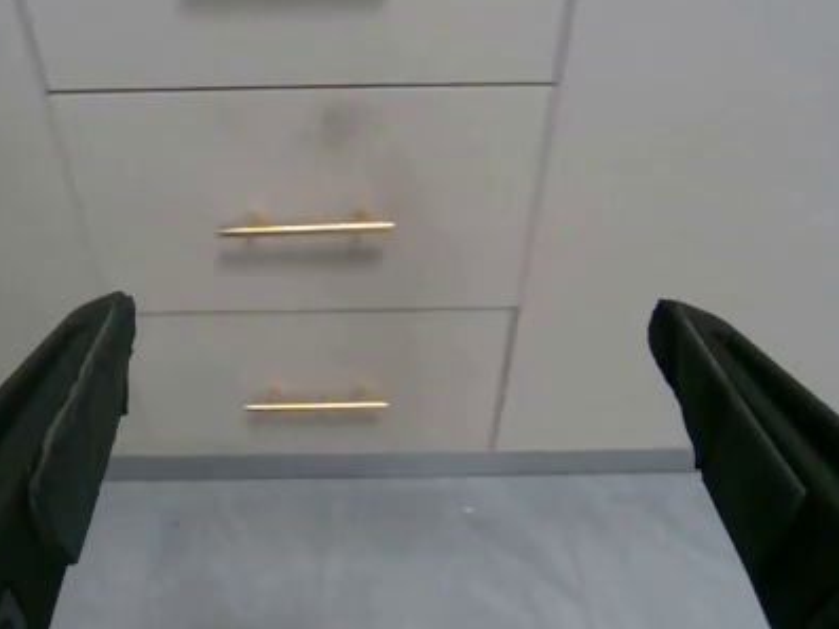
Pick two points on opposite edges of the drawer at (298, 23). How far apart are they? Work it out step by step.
Actual size ≈ 38.8 cm
Edges: (32, 23), (558, 23)
Apparent size = 558 − 32 = 526 px
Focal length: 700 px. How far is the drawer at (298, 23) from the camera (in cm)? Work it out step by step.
Depth = focal length × actual size / apparent size = 700 × 38.8 / 526 = 51.6 cm
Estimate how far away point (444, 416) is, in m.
0.782
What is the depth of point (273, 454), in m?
0.814
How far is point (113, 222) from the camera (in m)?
0.615
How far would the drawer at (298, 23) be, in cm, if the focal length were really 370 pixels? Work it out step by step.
Depth = focal length × actual size / apparent size = 370 × 38.8 / 526 = 27.3 cm
